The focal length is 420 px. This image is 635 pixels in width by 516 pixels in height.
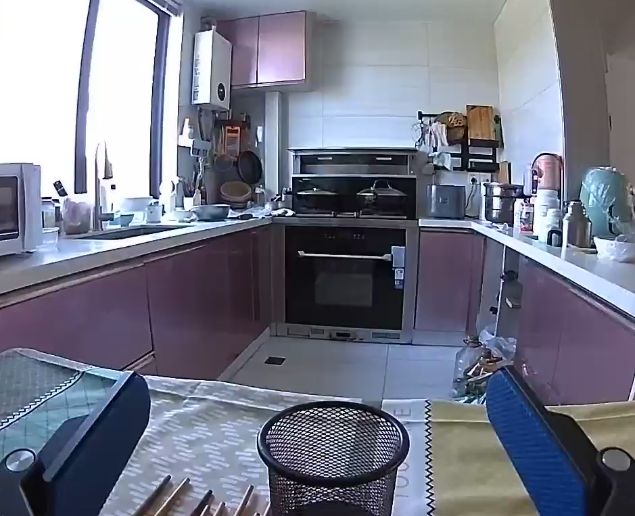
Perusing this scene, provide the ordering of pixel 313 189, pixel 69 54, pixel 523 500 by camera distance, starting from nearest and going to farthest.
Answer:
pixel 523 500 < pixel 69 54 < pixel 313 189

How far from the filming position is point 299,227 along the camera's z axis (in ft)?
8.496

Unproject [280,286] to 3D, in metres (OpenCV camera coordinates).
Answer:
(-0.235, 0.183, 2.670)

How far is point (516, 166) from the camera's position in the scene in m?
2.447

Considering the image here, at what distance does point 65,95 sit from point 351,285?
77.49 inches

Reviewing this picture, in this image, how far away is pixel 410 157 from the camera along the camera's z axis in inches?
112.21

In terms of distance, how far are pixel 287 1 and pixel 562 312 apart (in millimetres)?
2611

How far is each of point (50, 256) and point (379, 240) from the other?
6.285ft

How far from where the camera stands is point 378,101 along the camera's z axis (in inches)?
115.19

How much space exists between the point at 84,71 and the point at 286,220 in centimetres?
149.1

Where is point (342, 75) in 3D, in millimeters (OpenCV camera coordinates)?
(191, -1388, 2946)

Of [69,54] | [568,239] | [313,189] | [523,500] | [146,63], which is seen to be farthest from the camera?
[313,189]

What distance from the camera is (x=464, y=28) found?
2.715m

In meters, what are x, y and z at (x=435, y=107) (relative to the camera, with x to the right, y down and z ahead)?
(0.877, -1.111, 2.853)

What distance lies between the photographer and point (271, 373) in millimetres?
2167

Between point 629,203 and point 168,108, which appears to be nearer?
point 629,203

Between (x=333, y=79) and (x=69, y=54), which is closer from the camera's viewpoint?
(x=69, y=54)

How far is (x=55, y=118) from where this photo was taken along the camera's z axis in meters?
1.561

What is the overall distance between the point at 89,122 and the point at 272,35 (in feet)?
5.049

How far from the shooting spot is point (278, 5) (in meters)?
2.572

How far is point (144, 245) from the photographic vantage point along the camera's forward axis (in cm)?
126.8

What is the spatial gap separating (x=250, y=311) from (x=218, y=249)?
0.596m

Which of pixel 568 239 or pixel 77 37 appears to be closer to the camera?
pixel 568 239
